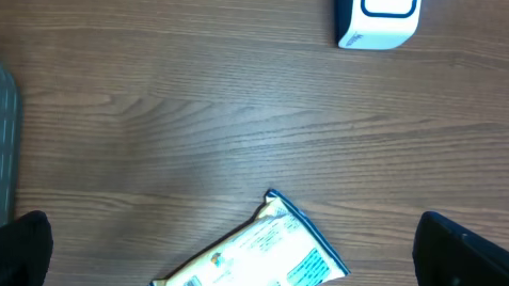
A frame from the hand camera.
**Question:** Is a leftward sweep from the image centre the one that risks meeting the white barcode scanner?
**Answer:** no

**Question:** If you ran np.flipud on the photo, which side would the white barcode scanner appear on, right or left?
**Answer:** right

